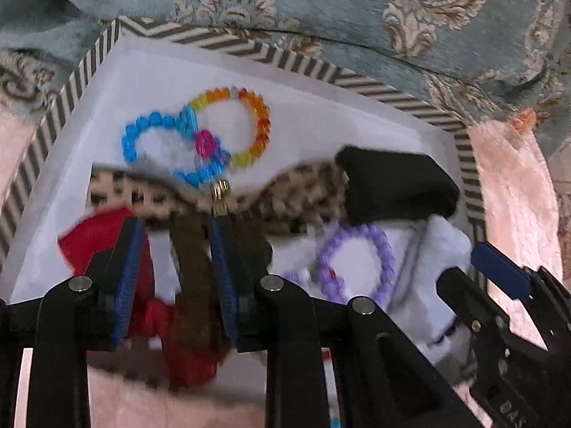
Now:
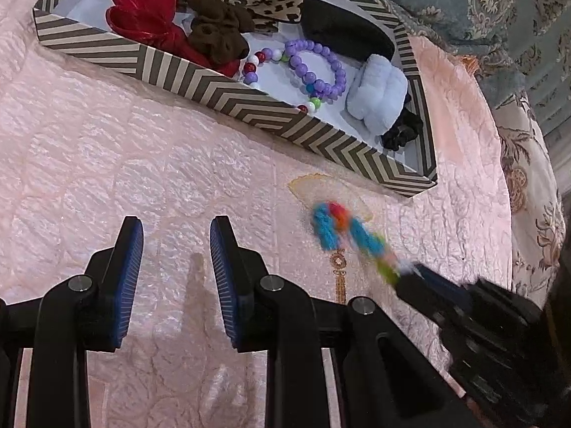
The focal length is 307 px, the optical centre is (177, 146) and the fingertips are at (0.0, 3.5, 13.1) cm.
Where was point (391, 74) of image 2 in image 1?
[454, 255]
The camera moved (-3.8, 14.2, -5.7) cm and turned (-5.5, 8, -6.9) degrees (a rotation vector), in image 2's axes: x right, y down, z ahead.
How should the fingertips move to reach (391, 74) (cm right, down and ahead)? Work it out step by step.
Match in image 1: (454, 255)
Lens distortion: too large to triangulate
Depth by eye ≈ 22.1 cm
Right of the camera ≈ 19.1 cm
Down from the camera ≈ -6.4 cm
Offset = (right, down, depth) - fingertips = (19.1, -6.4, 22.1) - (0.0, 3.5, 13.1) = (19.1, -9.9, 9.0) cm
Between the fingers? no
